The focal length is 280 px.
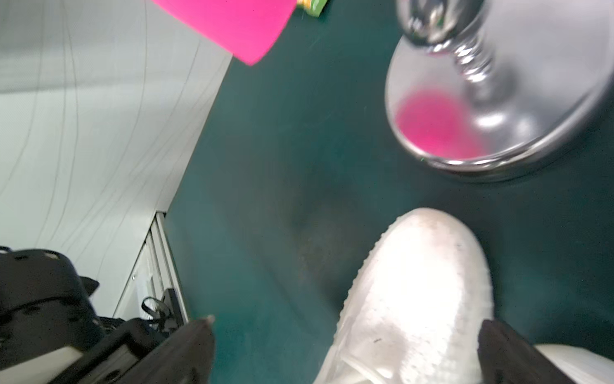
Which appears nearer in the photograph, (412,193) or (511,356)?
(511,356)

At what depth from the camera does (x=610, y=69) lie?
121 millimetres

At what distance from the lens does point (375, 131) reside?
0.249 metres

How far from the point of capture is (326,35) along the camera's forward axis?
33.7 cm

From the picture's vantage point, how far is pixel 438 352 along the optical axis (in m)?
0.141

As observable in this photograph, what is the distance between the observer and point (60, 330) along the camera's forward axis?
0.475 feet

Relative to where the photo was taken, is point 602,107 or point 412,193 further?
point 412,193

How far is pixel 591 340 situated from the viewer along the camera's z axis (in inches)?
4.89

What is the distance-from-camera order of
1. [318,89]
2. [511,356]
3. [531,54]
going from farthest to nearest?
[318,89]
[531,54]
[511,356]

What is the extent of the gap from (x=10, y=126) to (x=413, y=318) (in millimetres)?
648

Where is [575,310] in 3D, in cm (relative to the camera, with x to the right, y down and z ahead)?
(13.9, 5.7, 13.1)

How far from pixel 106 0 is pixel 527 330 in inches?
25.60

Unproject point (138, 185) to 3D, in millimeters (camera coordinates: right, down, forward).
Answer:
(-347, -15, 625)

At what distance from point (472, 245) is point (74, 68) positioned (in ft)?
2.031

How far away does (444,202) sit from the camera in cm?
19.1

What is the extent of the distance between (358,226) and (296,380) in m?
0.139

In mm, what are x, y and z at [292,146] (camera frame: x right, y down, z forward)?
(-15, -52, 337)

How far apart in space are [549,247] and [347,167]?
0.165m

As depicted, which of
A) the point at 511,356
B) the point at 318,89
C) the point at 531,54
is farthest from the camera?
the point at 318,89

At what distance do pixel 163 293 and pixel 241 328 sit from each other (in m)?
0.253

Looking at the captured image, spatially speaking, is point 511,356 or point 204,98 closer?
point 511,356

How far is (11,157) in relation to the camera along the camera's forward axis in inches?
20.23

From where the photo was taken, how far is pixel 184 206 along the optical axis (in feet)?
1.762
